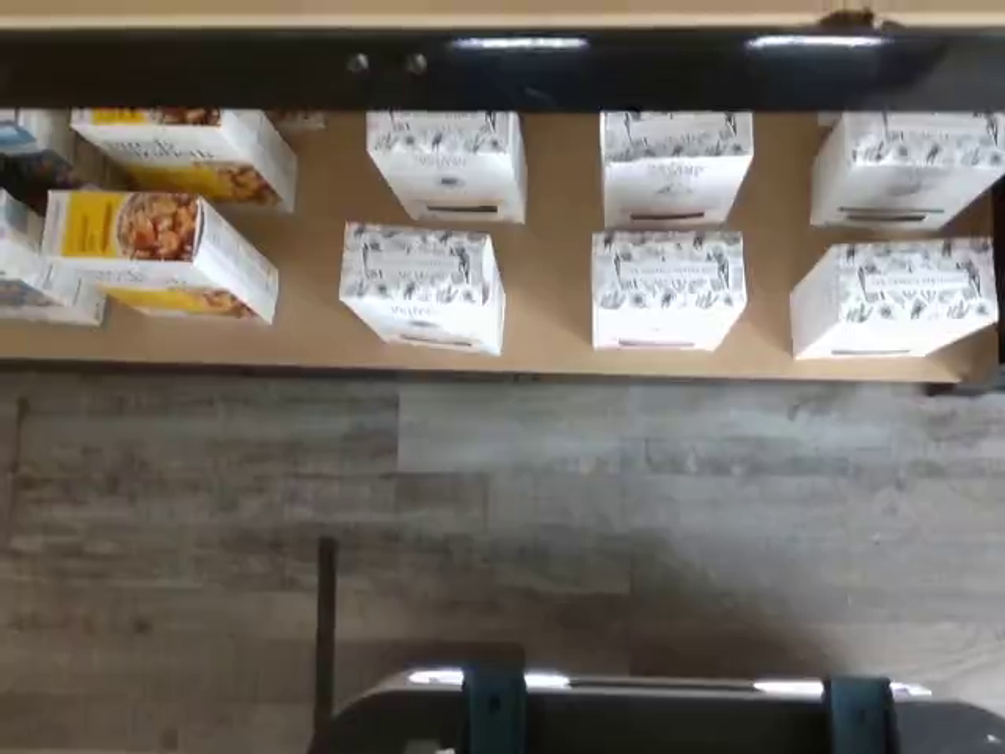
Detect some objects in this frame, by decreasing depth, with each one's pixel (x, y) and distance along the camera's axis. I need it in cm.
1. white yellow food box: [217, 156], 85.3 cm
2. white yellow food box: [33, 286], 84.9 cm
3. white yellow food box: [457, 167], 83.6 cm
4. white patterned box: [661, 170], 80.6 cm
5. white patterned box: [873, 170], 79.0 cm
6. white patterned box: [412, 286], 77.2 cm
7. white yellow food box: [156, 253], 77.2 cm
8. white patterned box: [658, 291], 75.7 cm
9. white patterned box: [914, 297], 73.7 cm

